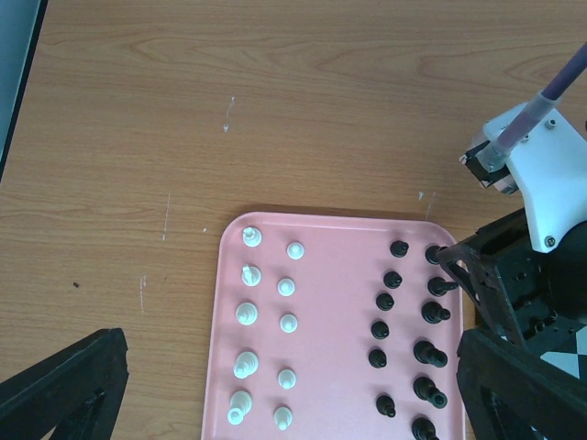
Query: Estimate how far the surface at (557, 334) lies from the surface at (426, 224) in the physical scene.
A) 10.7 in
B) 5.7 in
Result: B) 5.7 in
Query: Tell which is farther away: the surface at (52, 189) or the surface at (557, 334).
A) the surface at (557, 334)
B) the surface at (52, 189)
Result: B) the surface at (52, 189)
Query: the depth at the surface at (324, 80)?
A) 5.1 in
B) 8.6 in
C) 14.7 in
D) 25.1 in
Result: C) 14.7 in
